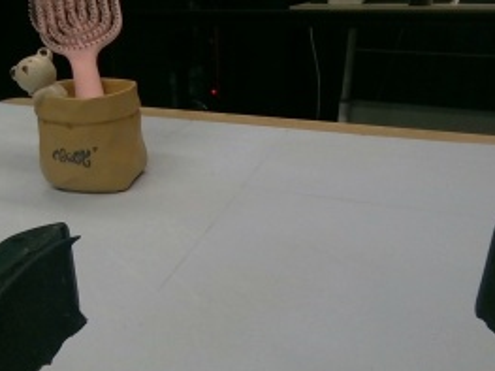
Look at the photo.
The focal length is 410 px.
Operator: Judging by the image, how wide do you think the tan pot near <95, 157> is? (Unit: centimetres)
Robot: Something like 7.6 cm.
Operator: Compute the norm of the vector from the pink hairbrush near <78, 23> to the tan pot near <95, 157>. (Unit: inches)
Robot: I'd say 4.9 in.
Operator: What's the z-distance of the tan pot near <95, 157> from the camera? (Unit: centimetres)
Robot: Close to 30.6 cm.
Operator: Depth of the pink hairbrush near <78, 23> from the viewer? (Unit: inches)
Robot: Estimated at 13.3 in.
